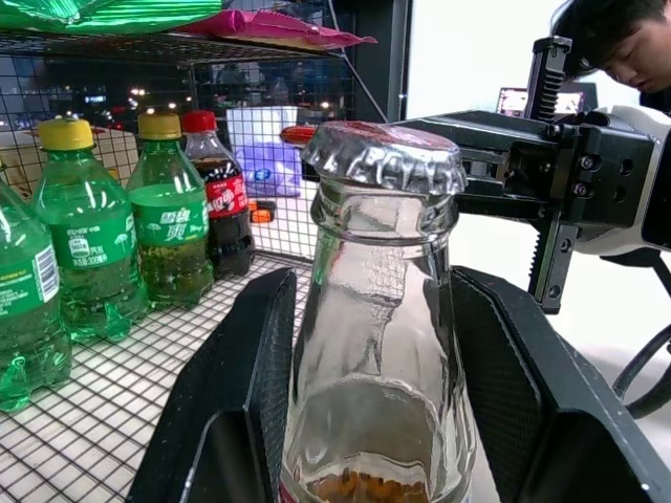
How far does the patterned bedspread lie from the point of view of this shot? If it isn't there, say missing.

missing

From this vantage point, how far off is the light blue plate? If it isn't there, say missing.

missing

Is there a crown cap in view? (Y/N)

Y

